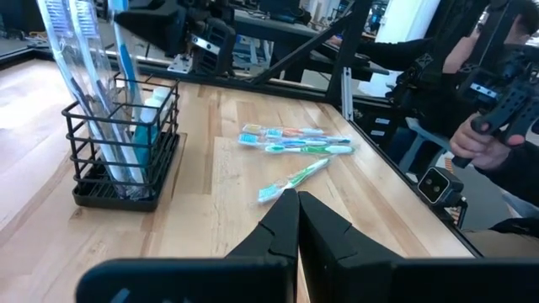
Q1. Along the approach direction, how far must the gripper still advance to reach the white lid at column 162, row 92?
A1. about 224 millimetres

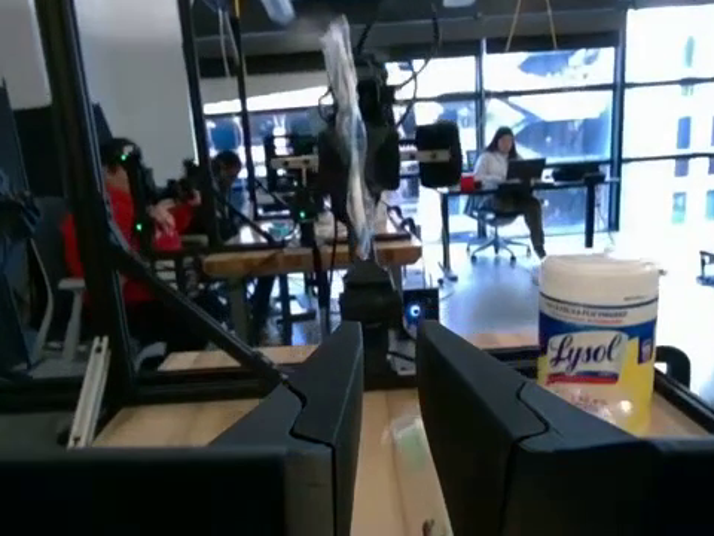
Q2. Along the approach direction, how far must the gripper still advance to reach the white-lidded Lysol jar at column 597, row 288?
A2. about 300 millimetres

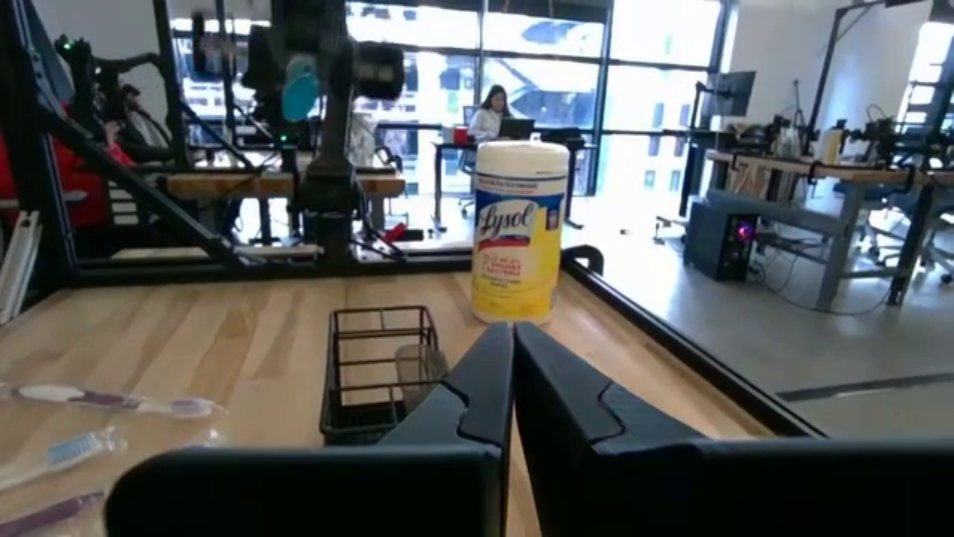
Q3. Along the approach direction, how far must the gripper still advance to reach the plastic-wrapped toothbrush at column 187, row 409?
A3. about 233 millimetres

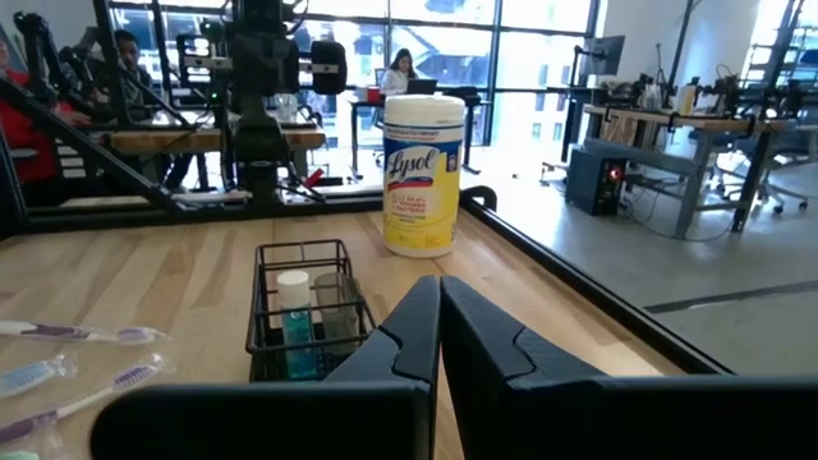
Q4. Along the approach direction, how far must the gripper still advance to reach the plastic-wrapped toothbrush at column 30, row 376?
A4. about 165 millimetres

